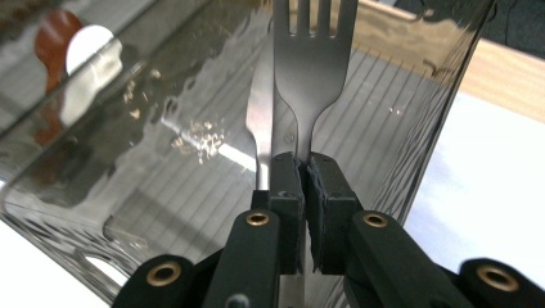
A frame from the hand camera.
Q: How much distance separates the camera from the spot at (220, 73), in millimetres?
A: The camera is 224mm from the spot at (220, 73).
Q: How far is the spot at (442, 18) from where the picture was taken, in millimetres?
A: I'd say 203mm.
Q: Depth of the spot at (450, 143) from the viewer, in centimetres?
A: Maybe 21cm.
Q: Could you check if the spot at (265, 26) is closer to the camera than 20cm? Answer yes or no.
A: No.
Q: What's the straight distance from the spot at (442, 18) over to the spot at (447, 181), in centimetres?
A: About 12cm apart.
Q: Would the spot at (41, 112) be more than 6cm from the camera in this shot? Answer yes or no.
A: Yes.
